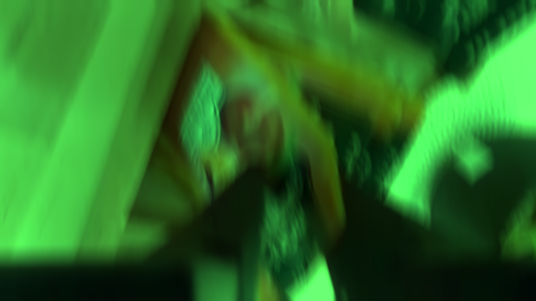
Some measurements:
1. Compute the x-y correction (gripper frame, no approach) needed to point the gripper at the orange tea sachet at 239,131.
0.015 meters left, 0.014 meters up
